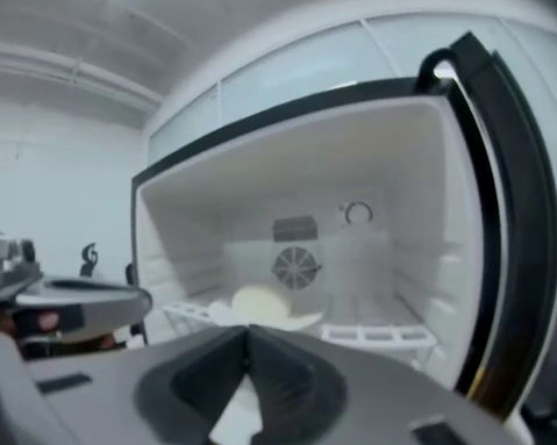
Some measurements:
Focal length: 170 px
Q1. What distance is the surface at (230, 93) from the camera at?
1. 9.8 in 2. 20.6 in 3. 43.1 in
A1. 3.

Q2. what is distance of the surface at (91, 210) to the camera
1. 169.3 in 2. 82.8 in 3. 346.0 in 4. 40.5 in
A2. 4.

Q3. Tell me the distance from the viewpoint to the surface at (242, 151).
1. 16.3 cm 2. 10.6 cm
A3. 1.

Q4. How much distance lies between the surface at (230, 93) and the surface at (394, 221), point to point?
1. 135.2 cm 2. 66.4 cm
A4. 1.

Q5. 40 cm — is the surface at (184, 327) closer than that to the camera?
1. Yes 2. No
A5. 1.

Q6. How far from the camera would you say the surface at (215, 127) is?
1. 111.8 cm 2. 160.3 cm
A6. 1.

